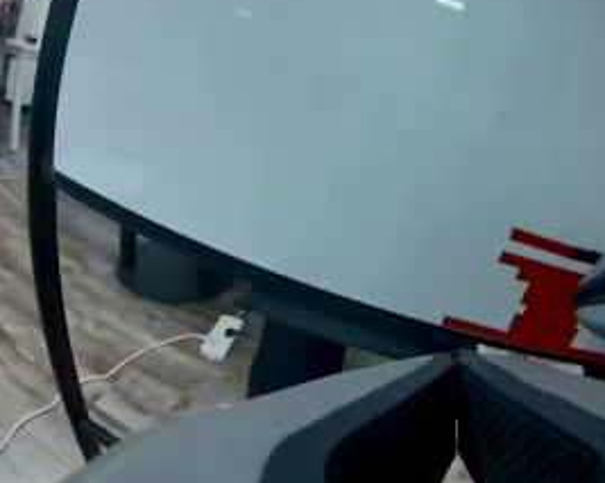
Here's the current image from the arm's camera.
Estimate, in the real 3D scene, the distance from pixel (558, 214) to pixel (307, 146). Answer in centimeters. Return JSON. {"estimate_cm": 19.9}
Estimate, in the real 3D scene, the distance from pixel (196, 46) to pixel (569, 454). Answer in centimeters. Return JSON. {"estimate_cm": 33.1}
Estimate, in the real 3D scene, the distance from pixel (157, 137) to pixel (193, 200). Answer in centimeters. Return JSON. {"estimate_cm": 6.5}
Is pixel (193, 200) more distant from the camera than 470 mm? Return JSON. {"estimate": false}
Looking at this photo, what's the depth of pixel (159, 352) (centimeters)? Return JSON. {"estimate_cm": 130.8}
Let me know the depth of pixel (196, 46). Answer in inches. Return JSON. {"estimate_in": 10.7}
